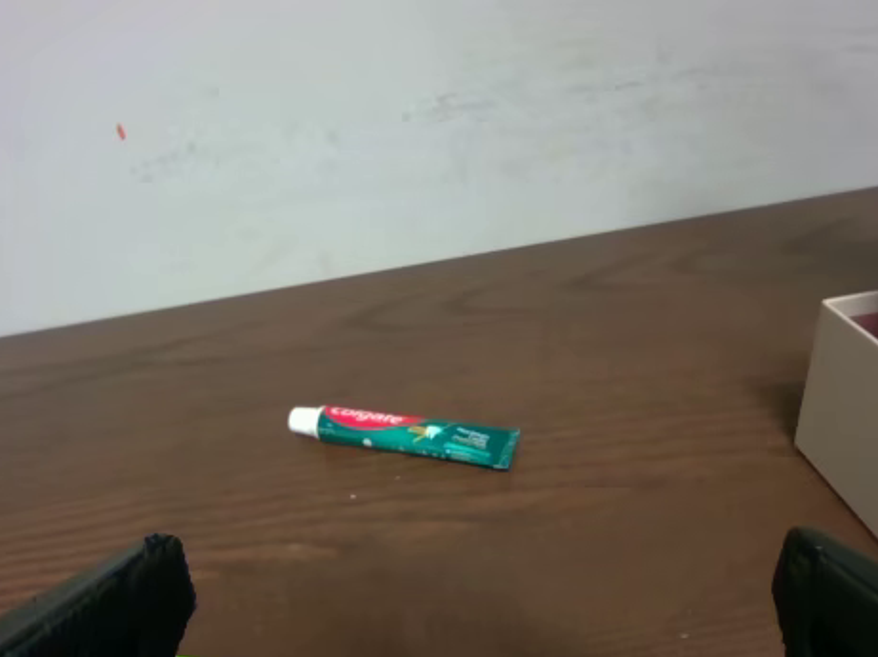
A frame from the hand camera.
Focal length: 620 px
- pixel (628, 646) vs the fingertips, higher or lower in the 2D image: lower
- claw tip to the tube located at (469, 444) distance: 26.9 cm
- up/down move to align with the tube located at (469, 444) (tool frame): 14.1 cm down
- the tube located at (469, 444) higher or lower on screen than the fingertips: higher
